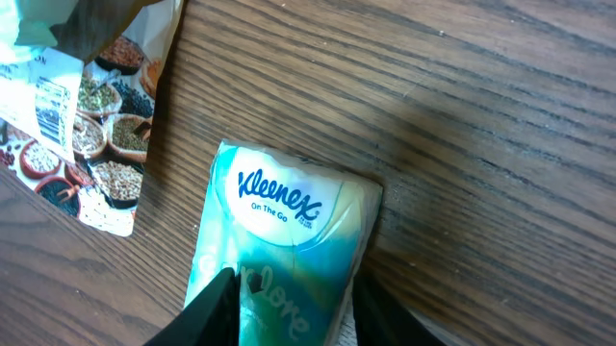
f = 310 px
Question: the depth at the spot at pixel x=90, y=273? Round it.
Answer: Around 16cm.

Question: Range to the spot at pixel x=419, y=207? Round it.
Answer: Around 10cm.

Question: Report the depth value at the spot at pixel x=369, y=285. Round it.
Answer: Around 8cm.

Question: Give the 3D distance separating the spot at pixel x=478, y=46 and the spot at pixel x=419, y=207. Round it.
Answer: Around 5cm.

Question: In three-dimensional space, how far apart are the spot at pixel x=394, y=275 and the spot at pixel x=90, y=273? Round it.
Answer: Around 15cm.

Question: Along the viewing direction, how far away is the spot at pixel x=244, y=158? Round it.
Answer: Around 10cm.

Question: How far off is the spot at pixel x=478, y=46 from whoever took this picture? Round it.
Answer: Around 10cm.

